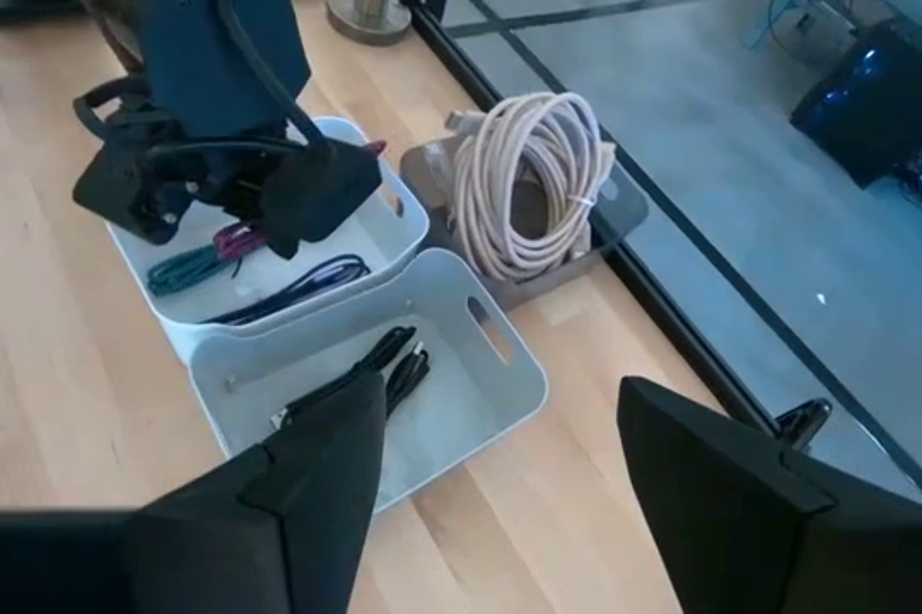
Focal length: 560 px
Operator check: the white bin seen at (379, 236) left or right of TCP? Format: JSON Answer: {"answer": "left"}
What's the straight-line gap from fingertip to the grey bin seen at (482, 391) in mm? Format: JSON Answer: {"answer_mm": 329}
the depth at the white bin seen at (379, 236) in mm? Format: JSON Answer: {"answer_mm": 474}
